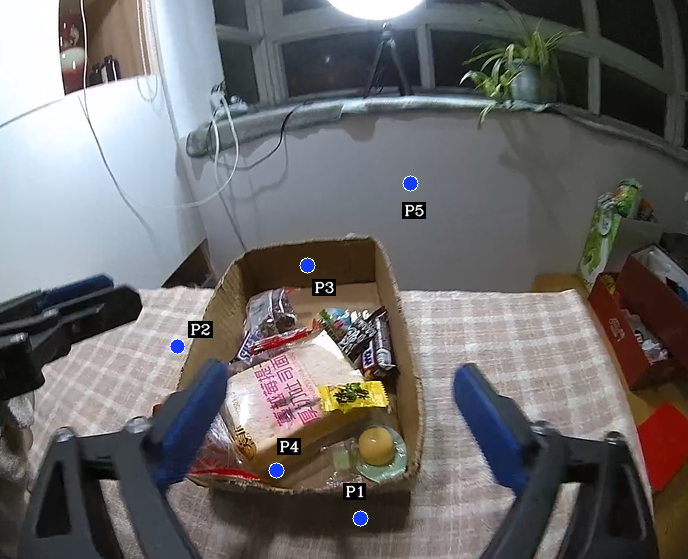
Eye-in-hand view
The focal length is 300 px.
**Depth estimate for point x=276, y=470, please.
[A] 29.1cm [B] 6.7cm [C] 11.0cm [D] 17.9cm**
D

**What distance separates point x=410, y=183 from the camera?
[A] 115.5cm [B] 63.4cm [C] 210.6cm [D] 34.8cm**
B

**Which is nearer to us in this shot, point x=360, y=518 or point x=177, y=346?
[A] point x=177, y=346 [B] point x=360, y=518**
B

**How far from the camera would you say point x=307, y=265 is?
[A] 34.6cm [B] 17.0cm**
A

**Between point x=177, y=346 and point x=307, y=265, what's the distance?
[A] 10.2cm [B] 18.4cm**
B

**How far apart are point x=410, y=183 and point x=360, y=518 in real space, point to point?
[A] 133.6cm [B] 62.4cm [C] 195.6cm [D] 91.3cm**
B

